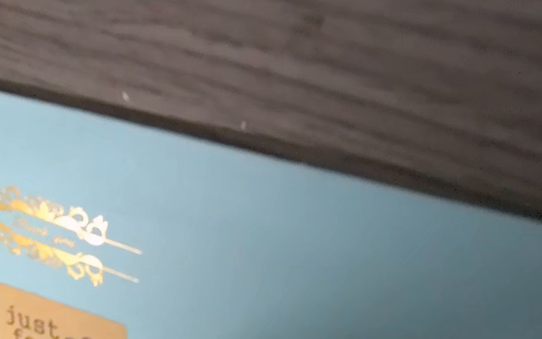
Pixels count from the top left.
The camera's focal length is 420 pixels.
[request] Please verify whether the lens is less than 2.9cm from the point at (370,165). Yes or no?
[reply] no
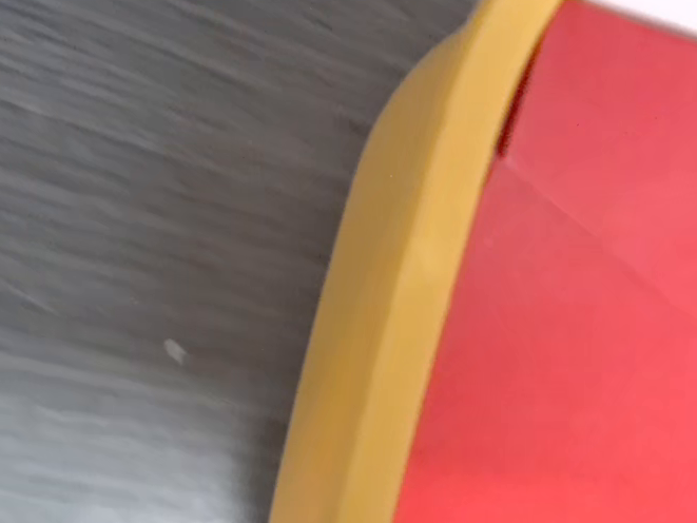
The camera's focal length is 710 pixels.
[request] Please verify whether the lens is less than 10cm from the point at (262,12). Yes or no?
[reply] no
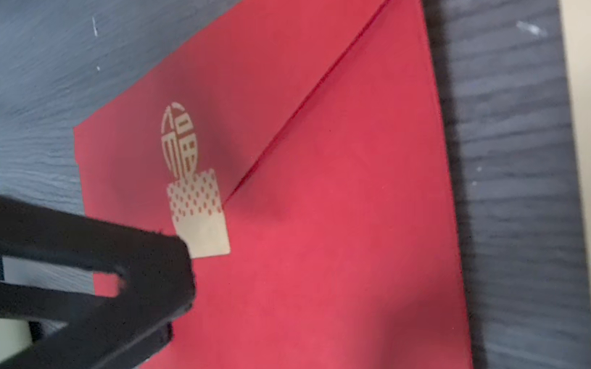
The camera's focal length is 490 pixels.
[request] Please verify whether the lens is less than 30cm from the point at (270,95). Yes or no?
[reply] yes
